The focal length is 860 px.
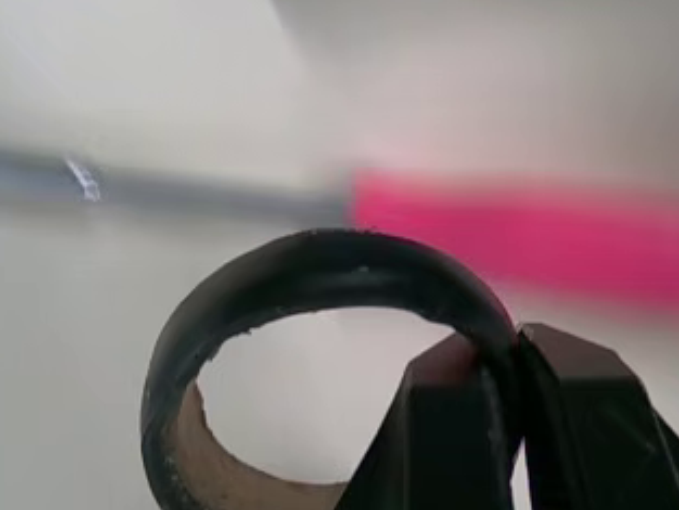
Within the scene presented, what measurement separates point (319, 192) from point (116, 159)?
3.7 centimetres

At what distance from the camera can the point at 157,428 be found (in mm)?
87

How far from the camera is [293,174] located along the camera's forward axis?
0.153 m

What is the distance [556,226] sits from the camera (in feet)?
0.478

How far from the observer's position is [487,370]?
84 mm

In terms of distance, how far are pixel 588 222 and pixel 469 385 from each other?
0.243 feet

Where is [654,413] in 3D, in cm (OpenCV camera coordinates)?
(2.7, 1.4, 7.2)

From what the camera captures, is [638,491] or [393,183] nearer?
[638,491]

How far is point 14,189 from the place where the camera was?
0.540 feet

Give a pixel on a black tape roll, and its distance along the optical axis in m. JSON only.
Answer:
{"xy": [224, 461], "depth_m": 0.096}

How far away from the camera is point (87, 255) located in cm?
16.5

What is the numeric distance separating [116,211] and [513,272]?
0.238 feet

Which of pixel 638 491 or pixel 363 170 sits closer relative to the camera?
pixel 638 491

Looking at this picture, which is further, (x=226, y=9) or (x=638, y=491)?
(x=226, y=9)

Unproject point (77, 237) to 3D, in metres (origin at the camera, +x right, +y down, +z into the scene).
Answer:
(-0.048, -0.003, 0.165)

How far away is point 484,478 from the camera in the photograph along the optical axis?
6.8cm

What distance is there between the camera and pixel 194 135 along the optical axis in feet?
0.508

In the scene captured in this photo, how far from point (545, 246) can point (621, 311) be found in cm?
1.8
